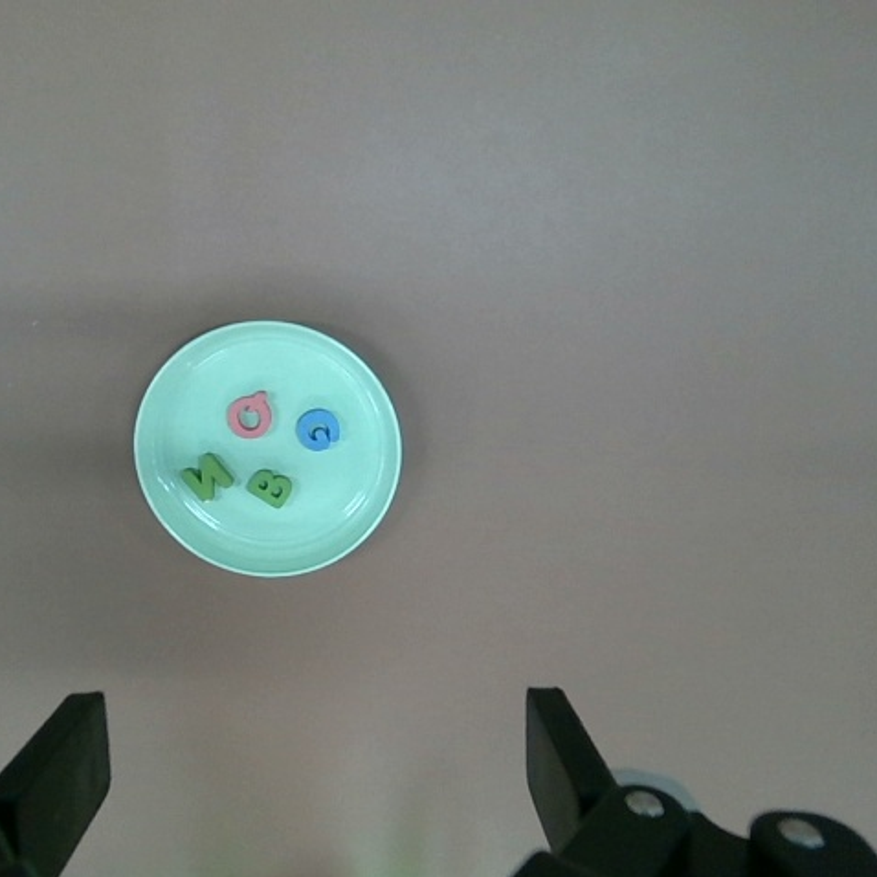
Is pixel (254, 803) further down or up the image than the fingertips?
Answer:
down
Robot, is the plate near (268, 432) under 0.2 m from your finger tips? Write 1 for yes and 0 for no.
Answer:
0
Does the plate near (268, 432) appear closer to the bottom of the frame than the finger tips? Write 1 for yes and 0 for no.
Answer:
0
